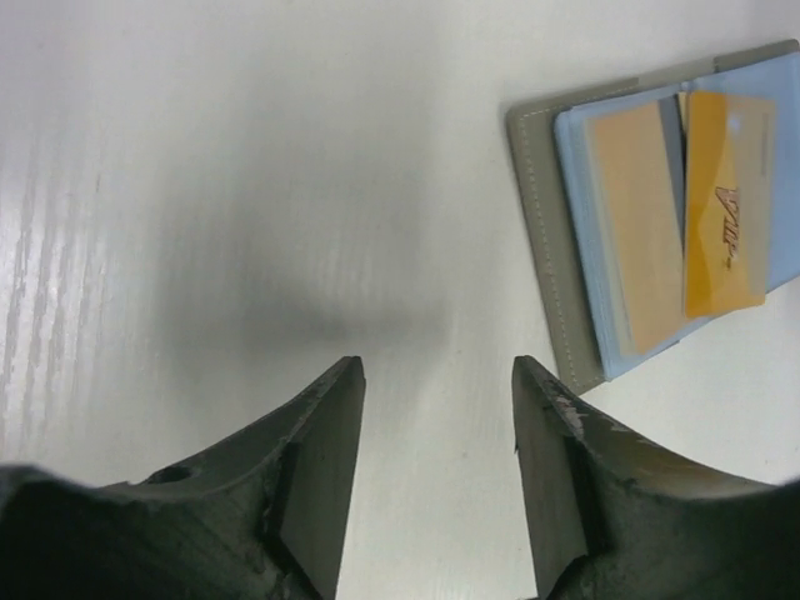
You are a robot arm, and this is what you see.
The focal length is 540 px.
is the gripper right of the tan credit card @ (731, 119)
Yes or no? -> no
how far is the tan credit card @ (731, 119) in front of gripper along the direction its pointing
No need to be exact. -> 109 mm
